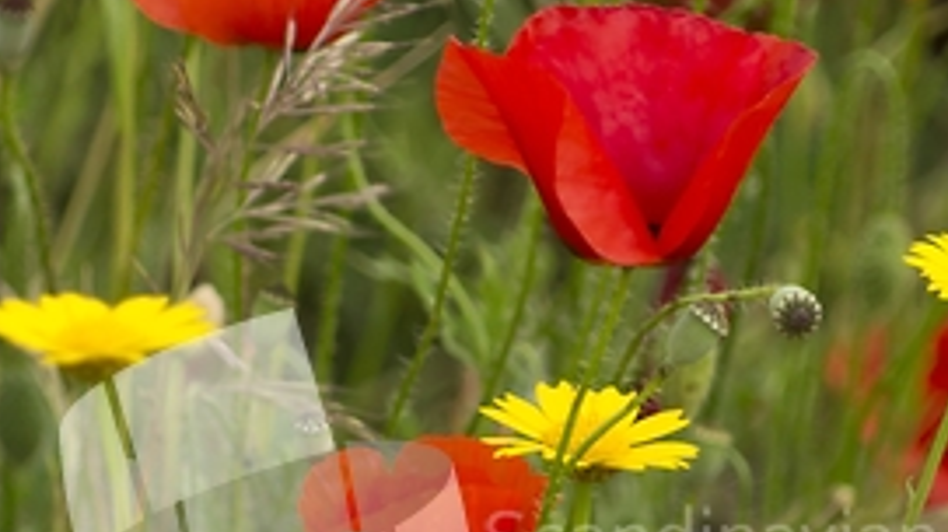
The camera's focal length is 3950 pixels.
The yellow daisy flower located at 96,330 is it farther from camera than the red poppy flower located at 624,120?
No

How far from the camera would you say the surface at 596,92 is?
803 millimeters

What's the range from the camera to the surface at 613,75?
803 millimeters

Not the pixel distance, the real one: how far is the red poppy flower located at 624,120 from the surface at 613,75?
10 millimeters

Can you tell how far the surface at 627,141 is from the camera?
803 millimeters

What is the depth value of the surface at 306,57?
834 millimeters

